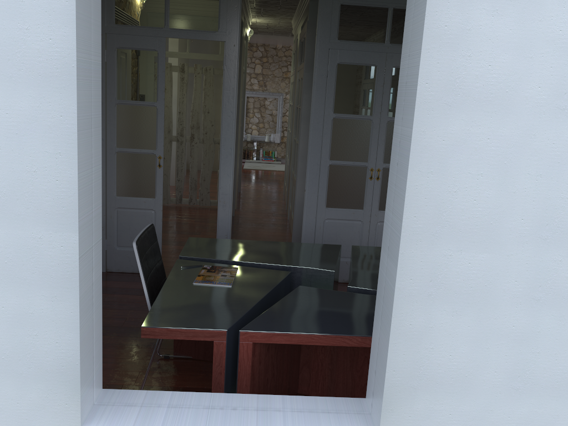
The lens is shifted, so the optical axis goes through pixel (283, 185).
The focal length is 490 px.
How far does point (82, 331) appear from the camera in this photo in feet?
4.94

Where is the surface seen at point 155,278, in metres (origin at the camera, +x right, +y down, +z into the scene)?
(-0.76, 0.55, 2.90)

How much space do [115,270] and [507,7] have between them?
409 cm

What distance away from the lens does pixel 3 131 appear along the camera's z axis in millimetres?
1569

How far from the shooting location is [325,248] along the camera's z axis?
363 cm

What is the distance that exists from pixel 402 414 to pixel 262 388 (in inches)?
34.6

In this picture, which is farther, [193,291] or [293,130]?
[293,130]

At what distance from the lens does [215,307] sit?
2521 millimetres

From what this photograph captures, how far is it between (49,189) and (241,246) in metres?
2.04

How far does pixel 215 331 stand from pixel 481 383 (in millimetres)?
1150

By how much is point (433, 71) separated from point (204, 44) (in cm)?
949

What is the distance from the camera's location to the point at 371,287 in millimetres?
2931

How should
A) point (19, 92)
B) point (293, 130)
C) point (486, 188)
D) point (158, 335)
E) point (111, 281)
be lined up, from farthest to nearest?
point (293, 130), point (111, 281), point (158, 335), point (486, 188), point (19, 92)

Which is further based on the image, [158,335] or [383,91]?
[383,91]

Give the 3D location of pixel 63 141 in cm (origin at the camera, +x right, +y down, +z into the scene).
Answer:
(-71, -14, 158)

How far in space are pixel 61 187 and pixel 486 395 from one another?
1.67 meters

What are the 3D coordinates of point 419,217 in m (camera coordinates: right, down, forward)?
(0.46, 0.11, 1.67)

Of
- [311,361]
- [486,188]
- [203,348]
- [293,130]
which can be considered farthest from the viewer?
[293,130]

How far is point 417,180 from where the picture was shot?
5.41ft

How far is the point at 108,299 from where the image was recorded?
13.3 ft

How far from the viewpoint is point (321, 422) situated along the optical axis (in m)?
1.64

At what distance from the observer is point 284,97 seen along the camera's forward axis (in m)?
12.7

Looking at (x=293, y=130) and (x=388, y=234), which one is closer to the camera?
(x=388, y=234)
